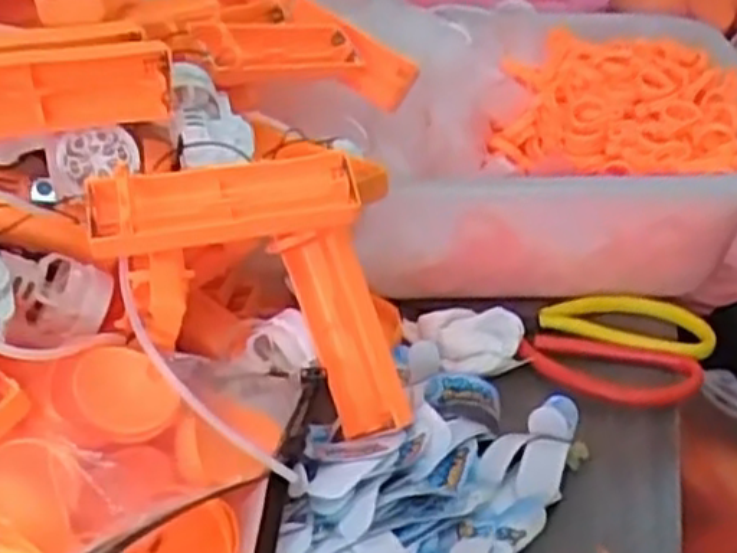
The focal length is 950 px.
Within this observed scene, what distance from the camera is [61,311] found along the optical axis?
1.333 ft

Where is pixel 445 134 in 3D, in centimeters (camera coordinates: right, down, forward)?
(4.8, -8.8, 58.8)

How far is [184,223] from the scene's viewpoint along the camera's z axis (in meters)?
0.39

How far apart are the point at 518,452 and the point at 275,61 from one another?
24.5 cm

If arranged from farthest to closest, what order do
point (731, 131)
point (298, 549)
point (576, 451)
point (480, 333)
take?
point (731, 131) → point (480, 333) → point (576, 451) → point (298, 549)

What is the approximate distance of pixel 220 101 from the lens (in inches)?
18.94

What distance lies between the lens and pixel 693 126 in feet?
1.81

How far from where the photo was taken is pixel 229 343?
1.527 feet

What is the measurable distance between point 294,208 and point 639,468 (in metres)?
0.19

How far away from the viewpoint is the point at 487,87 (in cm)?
61.1

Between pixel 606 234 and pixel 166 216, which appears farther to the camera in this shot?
pixel 606 234

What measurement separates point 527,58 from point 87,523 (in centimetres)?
42.7

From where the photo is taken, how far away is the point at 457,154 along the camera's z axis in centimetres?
58.9

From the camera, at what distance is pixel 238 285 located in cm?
51.2

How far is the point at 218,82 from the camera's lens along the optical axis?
48.3cm

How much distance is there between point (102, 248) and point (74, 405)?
0.06 metres

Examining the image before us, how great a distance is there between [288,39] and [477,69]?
0.14 m

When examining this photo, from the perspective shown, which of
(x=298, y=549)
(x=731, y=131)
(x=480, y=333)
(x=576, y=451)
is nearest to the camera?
(x=298, y=549)

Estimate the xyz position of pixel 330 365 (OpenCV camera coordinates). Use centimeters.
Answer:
(-1.7, 4.0, 43.4)

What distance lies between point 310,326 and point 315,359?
0.01m

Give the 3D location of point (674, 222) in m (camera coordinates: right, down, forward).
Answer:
(0.158, -0.028, 0.485)

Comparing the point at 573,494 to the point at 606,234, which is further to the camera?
the point at 606,234

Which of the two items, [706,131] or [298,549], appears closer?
[298,549]
